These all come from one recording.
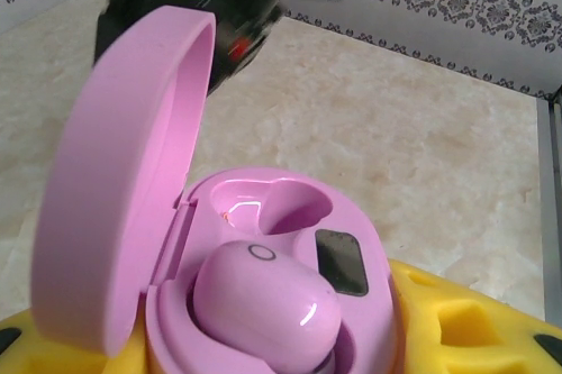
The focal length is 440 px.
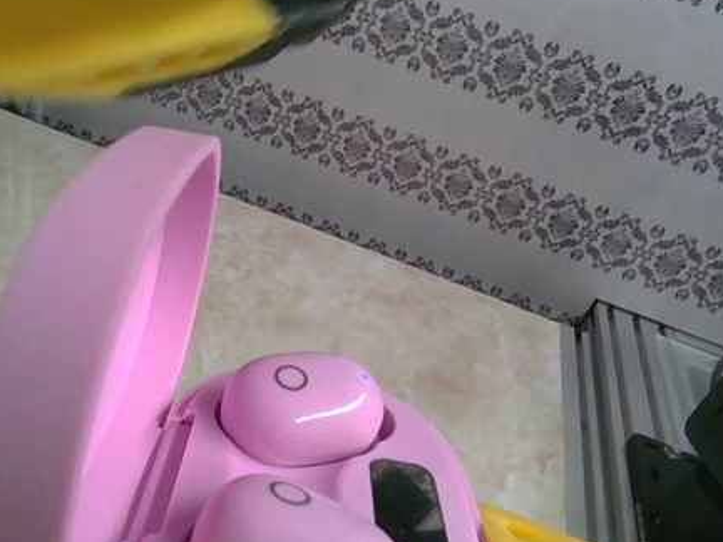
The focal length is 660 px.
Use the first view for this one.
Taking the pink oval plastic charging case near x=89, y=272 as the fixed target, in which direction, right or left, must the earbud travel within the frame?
left
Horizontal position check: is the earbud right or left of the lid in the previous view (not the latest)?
right
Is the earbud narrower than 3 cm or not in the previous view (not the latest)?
yes
